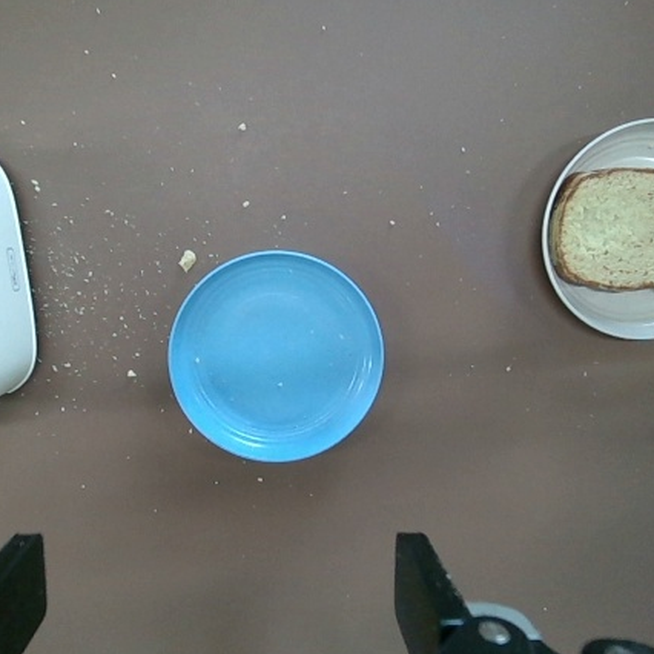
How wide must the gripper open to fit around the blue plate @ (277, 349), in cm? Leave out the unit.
19.7
